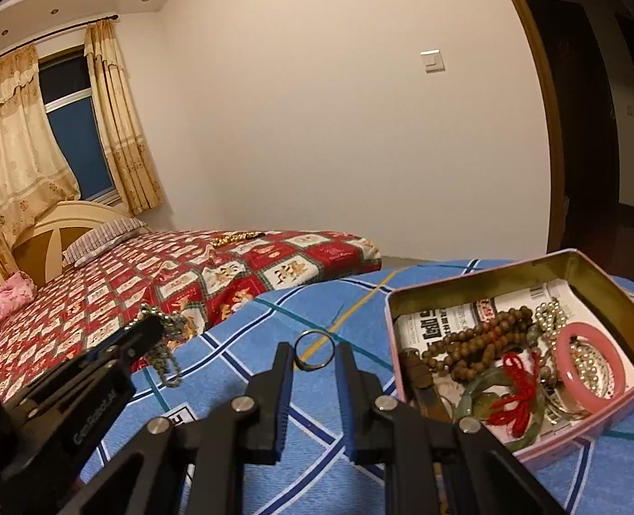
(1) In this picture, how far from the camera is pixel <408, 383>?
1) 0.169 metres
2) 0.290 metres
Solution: 1
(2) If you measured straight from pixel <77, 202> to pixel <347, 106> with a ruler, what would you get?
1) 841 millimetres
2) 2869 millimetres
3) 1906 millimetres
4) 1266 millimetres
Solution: 3
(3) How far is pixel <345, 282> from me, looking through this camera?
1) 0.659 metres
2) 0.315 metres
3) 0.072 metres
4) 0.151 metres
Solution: 2
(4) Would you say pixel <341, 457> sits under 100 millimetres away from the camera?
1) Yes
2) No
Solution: 2
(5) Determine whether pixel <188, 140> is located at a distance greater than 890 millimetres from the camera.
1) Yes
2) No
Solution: 1
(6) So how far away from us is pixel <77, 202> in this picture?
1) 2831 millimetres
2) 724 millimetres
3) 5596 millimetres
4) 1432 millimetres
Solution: 4
